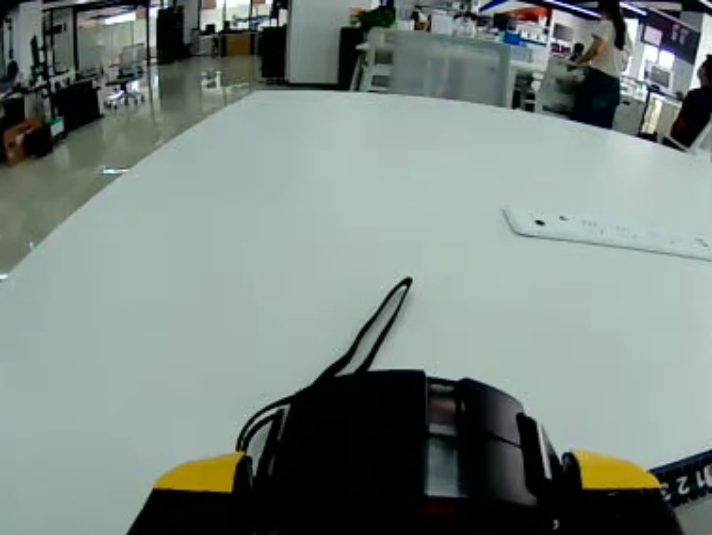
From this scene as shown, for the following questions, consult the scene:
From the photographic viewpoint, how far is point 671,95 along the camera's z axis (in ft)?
8.170

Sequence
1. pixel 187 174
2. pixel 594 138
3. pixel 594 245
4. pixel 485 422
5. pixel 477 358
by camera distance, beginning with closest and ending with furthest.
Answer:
pixel 485 422 < pixel 477 358 < pixel 594 245 < pixel 187 174 < pixel 594 138

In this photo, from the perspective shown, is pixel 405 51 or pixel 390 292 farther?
pixel 405 51

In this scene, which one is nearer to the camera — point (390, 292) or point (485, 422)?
point (485, 422)

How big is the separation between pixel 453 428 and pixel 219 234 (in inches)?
10.52

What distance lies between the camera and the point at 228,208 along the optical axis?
1.135ft

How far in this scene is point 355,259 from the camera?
283mm

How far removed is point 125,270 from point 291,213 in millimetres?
147

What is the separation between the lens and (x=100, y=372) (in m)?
0.188

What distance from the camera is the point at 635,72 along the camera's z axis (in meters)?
2.545

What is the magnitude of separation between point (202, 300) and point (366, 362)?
0.115m

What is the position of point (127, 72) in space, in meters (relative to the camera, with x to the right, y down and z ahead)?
(-3.266, -2.639, 4.332)

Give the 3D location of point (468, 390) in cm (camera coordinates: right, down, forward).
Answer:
(2.8, 3.2, 9.5)

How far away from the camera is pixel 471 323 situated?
0.749ft

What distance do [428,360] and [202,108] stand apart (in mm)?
4359

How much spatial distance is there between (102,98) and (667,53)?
6.209 meters

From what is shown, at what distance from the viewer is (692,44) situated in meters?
2.151

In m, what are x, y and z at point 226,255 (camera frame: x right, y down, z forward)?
(-0.096, -0.009, 0.284)

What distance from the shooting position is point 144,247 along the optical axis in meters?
0.291

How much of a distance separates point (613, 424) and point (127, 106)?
565.0 centimetres

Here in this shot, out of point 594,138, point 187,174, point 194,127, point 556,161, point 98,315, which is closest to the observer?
point 98,315

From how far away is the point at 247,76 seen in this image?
5055 mm

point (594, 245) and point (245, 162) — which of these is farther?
point (245, 162)
